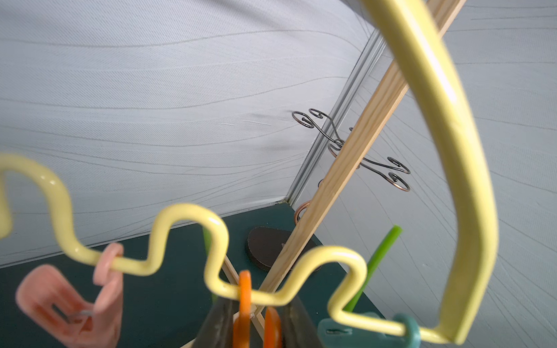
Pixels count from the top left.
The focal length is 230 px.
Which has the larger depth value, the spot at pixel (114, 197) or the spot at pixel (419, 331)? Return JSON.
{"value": "spot at pixel (114, 197)"}
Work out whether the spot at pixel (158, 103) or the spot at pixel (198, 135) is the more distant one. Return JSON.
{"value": "spot at pixel (198, 135)"}
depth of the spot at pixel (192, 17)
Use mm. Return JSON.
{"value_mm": 317}
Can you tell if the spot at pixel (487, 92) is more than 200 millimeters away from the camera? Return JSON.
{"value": true}
